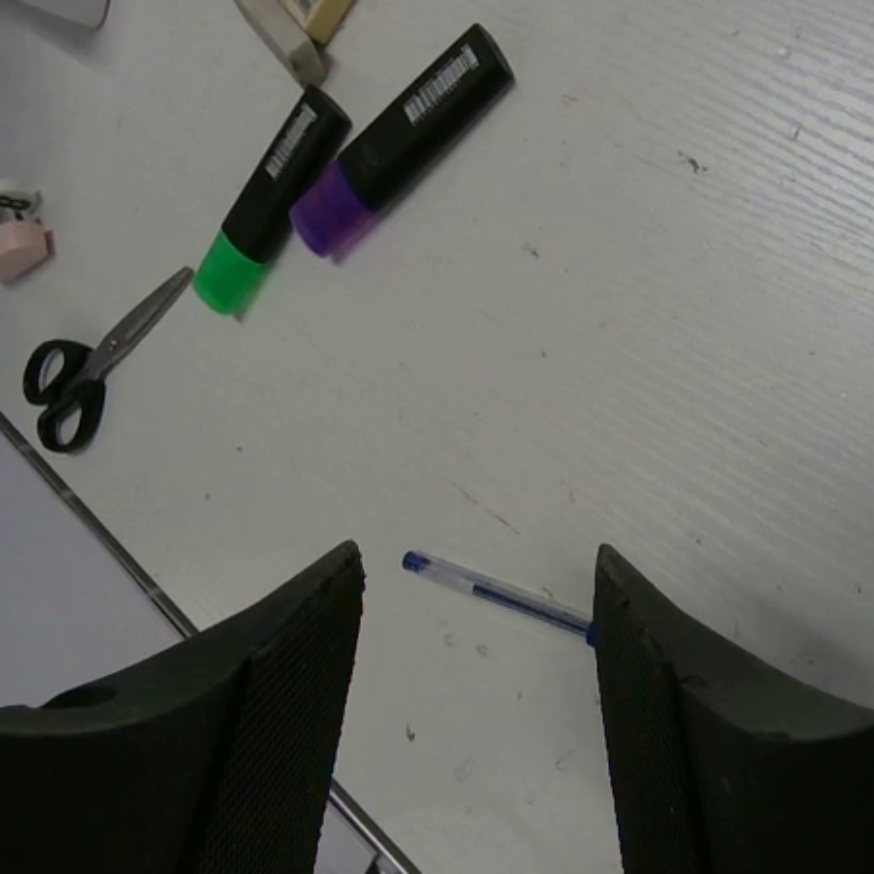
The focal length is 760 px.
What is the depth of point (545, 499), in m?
0.276
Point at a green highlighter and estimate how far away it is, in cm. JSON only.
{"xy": [256, 231], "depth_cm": 32.4}
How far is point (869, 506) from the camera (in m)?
0.219
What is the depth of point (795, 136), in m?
0.221
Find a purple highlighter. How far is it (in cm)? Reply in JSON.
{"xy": [458, 88], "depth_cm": 26.8}
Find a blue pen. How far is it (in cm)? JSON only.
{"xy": [462, 580], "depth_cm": 29.9}
